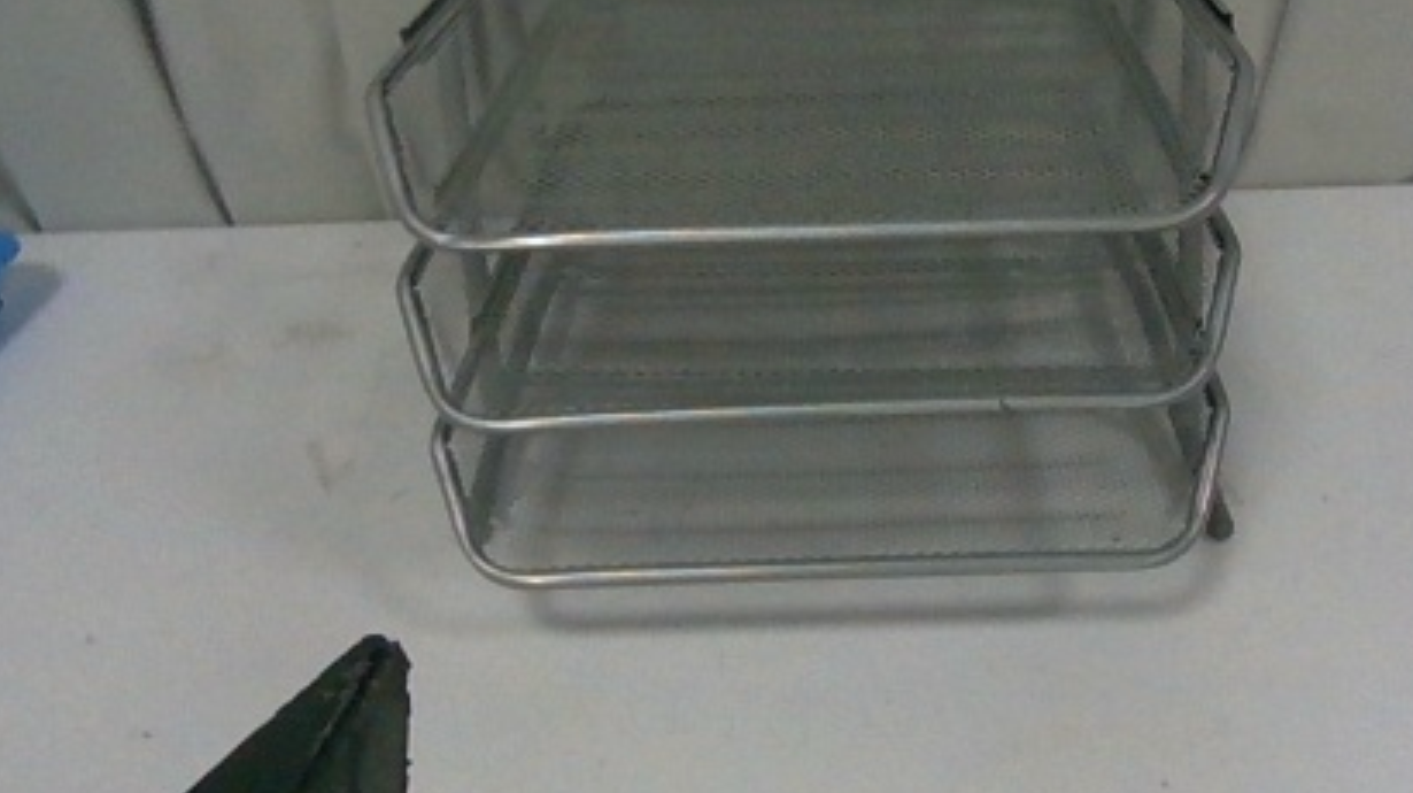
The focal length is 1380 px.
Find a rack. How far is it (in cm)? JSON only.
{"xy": [890, 77], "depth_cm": 60.8}
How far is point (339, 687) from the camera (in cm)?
9.0
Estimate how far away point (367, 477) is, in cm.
55.6
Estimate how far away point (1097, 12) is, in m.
0.622
